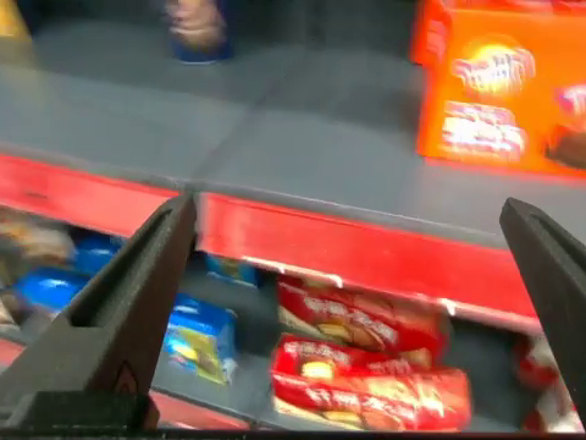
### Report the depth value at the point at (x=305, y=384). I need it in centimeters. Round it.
48 centimeters

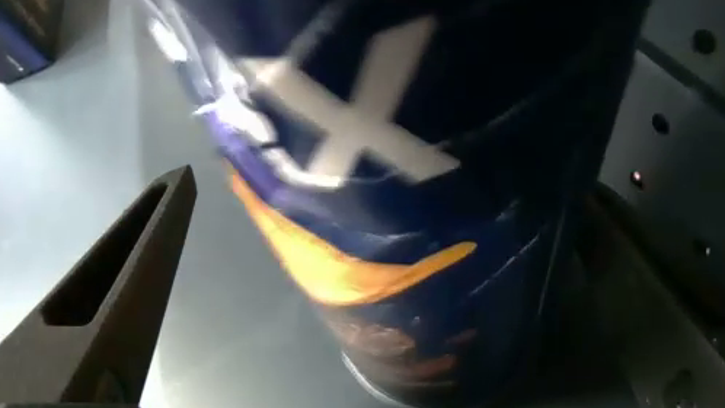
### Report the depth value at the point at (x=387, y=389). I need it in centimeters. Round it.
14 centimeters

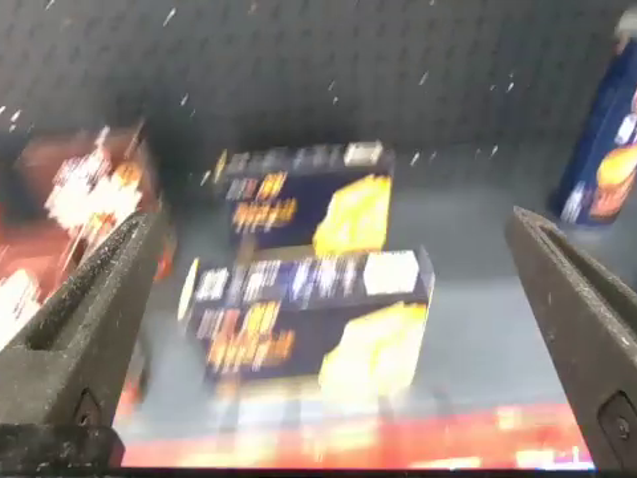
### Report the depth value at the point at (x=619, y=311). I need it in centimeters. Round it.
9 centimeters

